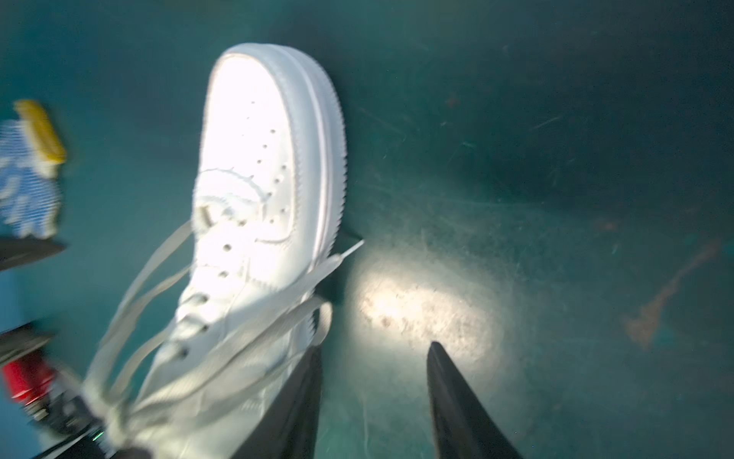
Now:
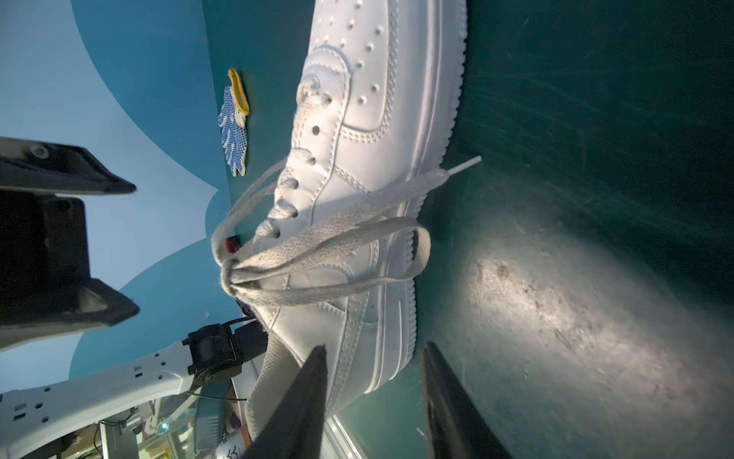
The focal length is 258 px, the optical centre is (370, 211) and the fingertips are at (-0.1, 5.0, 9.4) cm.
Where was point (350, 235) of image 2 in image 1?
[267, 334]
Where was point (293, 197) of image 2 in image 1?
[203, 312]
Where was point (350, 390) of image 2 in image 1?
out of view
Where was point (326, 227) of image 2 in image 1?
[245, 334]
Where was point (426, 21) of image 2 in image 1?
[319, 154]
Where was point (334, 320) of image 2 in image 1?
[252, 417]
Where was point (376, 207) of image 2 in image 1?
[289, 301]
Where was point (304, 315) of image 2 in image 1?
[221, 427]
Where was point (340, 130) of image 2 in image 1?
[253, 245]
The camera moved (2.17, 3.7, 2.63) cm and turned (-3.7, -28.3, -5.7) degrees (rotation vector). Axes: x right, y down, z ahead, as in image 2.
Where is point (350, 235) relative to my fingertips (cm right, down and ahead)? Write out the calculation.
Same point in image 1: (267, 334)
Lens distortion: small, but non-square pixels can throw off triangulation
Depth by eye: about 12.3 cm
Right of the camera = (x - centre x) * depth / focal length = (350 - 370) * 12.3 / 258 = -1.0 cm
Down from the camera = (y - centre y) * depth / focal length = (235 - 211) * 12.3 / 258 = 1.1 cm
Offset = (right, down, depth) - fingertips = (-1.0, 1.1, 12.3) - (-0.1, 5.0, 9.4) = (-0.9, -3.9, 2.9) cm
Would closing now pinch that exact spot? no
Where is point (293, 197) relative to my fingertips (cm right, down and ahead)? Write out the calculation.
Same point in image 1: (203, 312)
Lens distortion: small, but non-square pixels can throw off triangulation
Depth by eye: about 12.3 cm
Right of the camera = (x - centre x) * depth / focal length = (293 - 370) * 12.3 / 258 = -3.7 cm
Down from the camera = (y - centre y) * depth / focal length = (197 - 211) * 12.3 / 258 = -0.7 cm
Offset = (right, down, depth) - fingertips = (-3.7, -0.7, 12.3) - (-0.1, 5.0, 9.4) = (-3.6, -5.7, 2.9) cm
Would closing now pinch that exact spot? no
